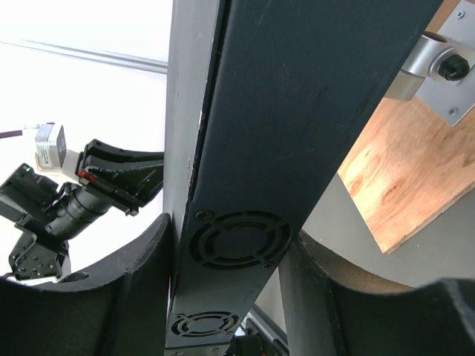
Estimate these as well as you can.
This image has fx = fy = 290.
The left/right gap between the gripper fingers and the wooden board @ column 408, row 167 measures 220 millimetres right.
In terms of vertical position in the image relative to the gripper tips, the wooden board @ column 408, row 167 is further up.
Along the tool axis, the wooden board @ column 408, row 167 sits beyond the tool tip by 165 millimetres.
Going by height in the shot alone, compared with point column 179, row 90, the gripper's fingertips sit lower.
